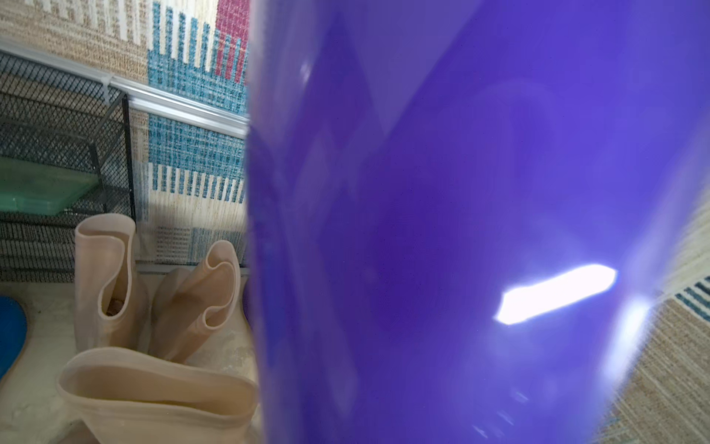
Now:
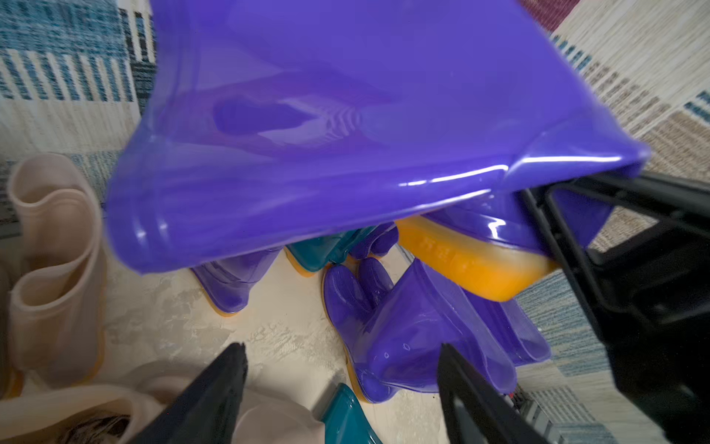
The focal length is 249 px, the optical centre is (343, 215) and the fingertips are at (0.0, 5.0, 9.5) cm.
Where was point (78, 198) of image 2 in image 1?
[229, 267]
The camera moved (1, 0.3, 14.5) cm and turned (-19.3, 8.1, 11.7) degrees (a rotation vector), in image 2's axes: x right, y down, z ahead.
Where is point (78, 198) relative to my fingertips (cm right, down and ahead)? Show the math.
In image 1: (229, 267)
Lens distortion: small
Without the rotation = (229, 267) rotated by (19.3, -8.1, -11.7) degrees = (193, 210)
Parallax in x = 193 - 78 = 115 px
Pixels from centre = 193 - 343 = -150 px
Depth = (focal length * move right - pixels from centre * move ahead) / parallax = (249 * 1 - (-150) * 14.5) / 115 = (249 - (-2175)) / 115 = 2424 / 115 = 21.1 cm
Right of the camera = (x - centre x) * depth / focal length = (78 - 343) * 21.1 / 249 = -22.5 cm
Down from the camera = (y - centre y) * depth / focal length = (198 - 215) * 21.1 / 249 = -1.4 cm
From the fingertips = (right, down, depth) - fingertips = (-22.5, -1.4, 21.1) - (0.0, 5.0, 9.5) = (-22.5, -6.4, 11.6) cm
Between the fingers? no
